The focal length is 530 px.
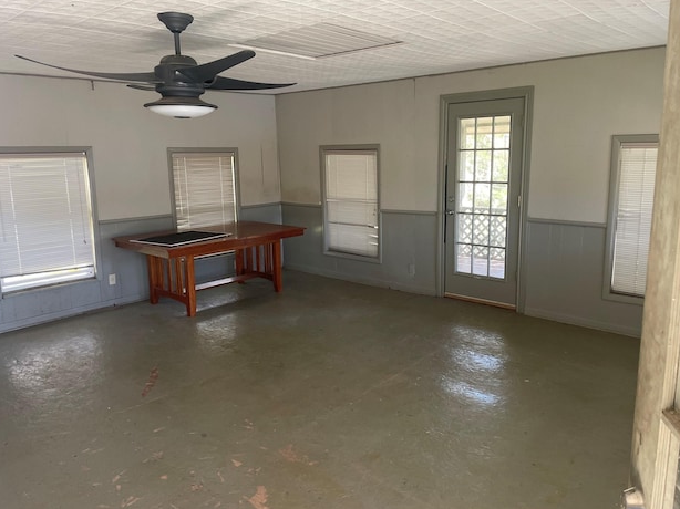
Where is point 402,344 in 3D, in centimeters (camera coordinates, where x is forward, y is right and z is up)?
(446, 53, -77)

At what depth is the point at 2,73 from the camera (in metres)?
4.76

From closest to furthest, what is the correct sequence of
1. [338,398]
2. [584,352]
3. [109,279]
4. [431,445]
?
1. [431,445]
2. [338,398]
3. [584,352]
4. [109,279]

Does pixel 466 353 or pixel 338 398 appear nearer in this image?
pixel 338 398

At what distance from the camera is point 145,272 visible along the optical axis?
5960 millimetres

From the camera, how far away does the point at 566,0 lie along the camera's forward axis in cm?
285

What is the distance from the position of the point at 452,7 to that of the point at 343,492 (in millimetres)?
2641

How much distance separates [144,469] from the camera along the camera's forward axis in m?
2.78

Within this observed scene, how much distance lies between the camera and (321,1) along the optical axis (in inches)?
108

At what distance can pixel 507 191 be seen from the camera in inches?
204

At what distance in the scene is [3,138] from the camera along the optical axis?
4796mm

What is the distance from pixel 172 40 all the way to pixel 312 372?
257 cm

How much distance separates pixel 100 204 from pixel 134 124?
94 centimetres

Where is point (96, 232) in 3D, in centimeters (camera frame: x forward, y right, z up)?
(552, -254, 23)

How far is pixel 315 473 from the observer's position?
2.72m

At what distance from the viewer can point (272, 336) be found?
4701 mm

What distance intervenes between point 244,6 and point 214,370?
255 cm

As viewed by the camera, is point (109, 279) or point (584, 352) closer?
point (584, 352)

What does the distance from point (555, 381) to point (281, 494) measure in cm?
215

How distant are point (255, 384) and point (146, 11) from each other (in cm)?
246

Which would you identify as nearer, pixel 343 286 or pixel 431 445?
pixel 431 445

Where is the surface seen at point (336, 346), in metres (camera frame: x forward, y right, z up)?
(4.43, -0.03, -0.78)

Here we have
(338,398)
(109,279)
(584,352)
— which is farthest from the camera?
(109,279)
